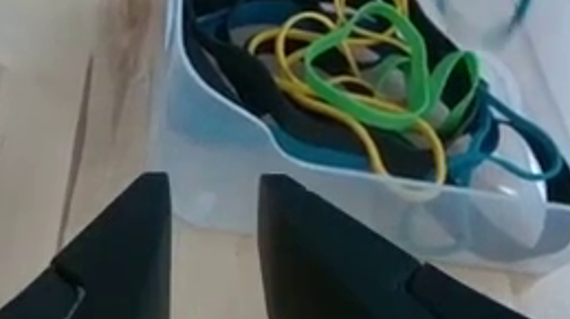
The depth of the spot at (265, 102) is 11 inches.
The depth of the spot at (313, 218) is 4 inches.
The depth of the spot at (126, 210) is 4 inches.
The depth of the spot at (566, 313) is 12 inches.
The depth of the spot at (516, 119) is 12 inches.
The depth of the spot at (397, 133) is 11 inches.
